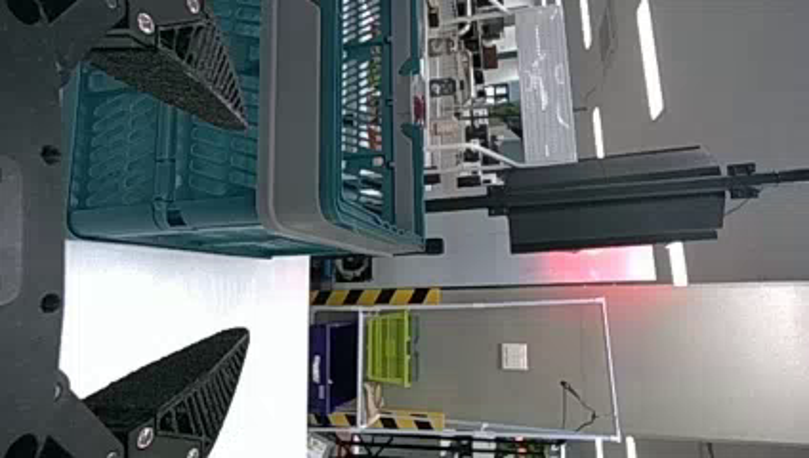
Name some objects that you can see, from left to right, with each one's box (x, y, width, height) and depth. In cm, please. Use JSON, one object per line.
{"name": "teal plastic crate", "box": [67, 0, 357, 258], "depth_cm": 28.2}
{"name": "lime green crate", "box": [366, 311, 50, 76], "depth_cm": 191.7}
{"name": "black metal panel", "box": [506, 147, 215, 46], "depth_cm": 143.6}
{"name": "black metal panel", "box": [508, 193, 217, 61], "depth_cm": 141.0}

